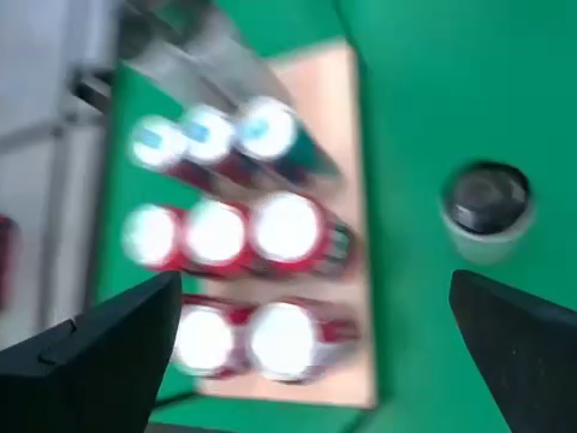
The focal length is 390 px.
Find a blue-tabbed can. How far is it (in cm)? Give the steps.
Location: (275, 142)
Edge pixels: (264, 165), (307, 132)
Span in the image = √((307 - 264)² + (165 - 132)²) = 54 px
True span ≈ 4.4 cm
Distance = focal length · true span / span in the image = 390 · 4.4 / 54 = 31.8 cm
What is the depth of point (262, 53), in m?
0.53
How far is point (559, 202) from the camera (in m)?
0.37
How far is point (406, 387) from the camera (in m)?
0.39
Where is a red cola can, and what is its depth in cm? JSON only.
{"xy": [305, 331], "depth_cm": 26.7}
